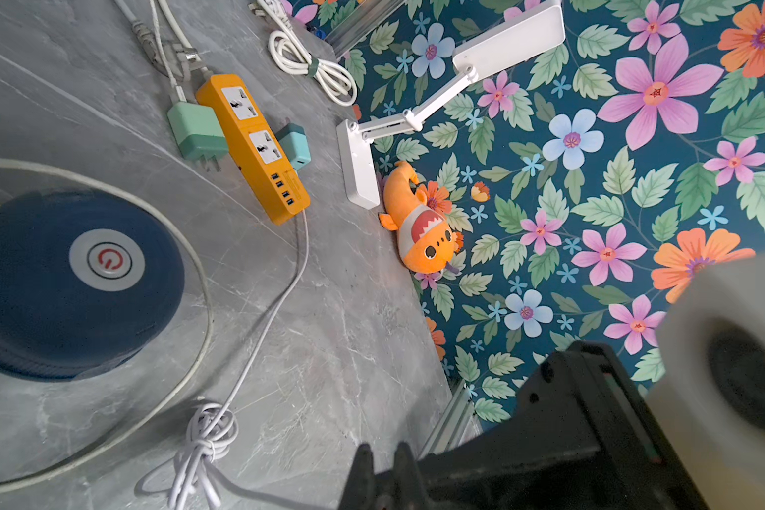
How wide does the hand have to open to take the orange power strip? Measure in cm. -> 5.4 cm
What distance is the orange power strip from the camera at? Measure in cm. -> 37.2 cm
